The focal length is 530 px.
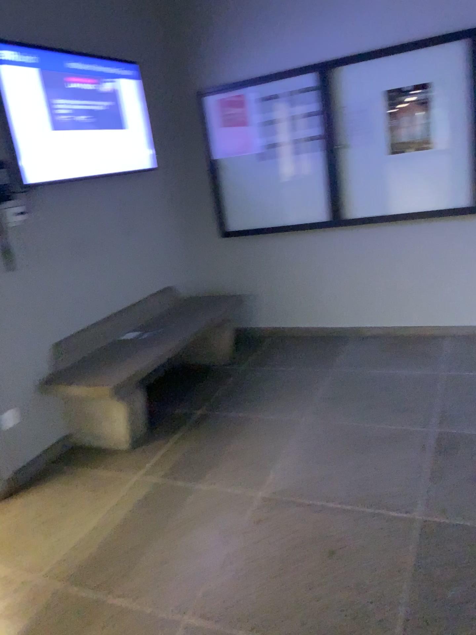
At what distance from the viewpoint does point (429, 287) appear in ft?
12.6

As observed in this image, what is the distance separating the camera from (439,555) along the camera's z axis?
1.87m

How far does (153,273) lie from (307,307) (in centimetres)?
125

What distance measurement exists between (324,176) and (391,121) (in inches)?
22.9

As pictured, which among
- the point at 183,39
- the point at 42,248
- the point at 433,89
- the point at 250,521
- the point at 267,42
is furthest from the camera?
the point at 183,39

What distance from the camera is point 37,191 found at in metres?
3.03

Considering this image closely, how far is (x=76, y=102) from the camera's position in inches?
124

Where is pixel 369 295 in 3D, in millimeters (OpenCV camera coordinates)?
(1012, -117, 4016)

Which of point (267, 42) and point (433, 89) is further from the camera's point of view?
point (267, 42)

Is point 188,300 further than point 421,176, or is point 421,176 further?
point 188,300

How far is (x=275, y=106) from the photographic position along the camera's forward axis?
3.87 metres

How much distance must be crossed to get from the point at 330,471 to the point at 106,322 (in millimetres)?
1762

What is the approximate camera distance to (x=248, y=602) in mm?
1800

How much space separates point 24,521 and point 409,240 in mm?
3010

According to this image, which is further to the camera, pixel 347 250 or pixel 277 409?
pixel 347 250

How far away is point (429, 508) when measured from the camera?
83.1 inches

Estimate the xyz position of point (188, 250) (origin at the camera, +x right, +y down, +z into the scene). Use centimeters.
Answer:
(-40, -50, 438)

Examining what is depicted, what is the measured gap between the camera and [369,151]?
12.1ft

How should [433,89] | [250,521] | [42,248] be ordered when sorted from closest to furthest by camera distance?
[250,521], [42,248], [433,89]

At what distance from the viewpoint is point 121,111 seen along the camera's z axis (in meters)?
3.49

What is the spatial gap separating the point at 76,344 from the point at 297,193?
1.96 meters

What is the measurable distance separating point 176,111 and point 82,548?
3.21m

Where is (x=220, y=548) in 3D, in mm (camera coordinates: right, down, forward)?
(-64, 937, 2076)
